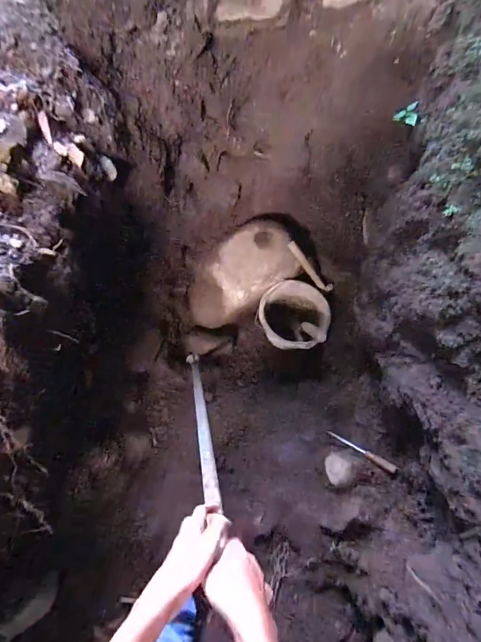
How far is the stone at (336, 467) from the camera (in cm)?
108.0
